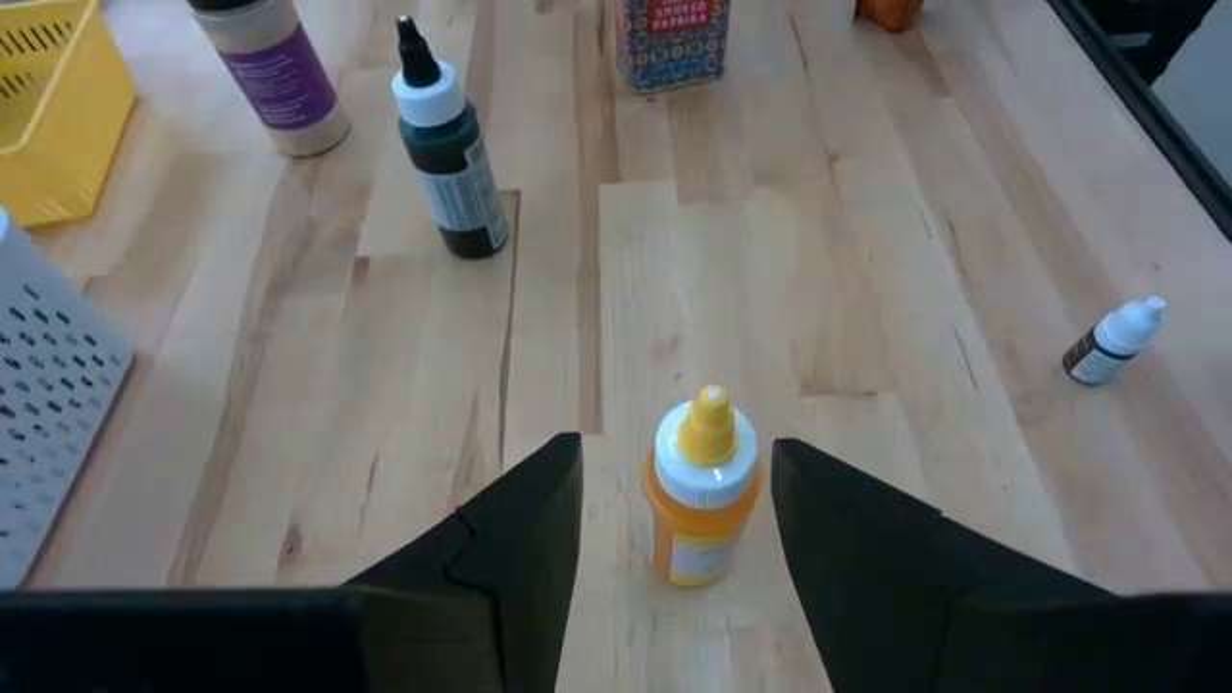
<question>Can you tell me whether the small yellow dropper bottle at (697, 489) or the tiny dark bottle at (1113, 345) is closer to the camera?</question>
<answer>The small yellow dropper bottle</answer>
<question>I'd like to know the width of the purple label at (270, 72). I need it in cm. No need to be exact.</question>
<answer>4 centimeters</answer>
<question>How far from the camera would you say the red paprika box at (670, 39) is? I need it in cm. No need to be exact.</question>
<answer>37 centimeters</answer>
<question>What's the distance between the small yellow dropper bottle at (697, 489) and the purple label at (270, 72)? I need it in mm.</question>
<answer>328 millimeters</answer>
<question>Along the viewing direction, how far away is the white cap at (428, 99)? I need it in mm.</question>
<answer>253 millimeters</answer>
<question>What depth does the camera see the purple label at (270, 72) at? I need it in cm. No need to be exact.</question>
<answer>33 centimeters</answer>
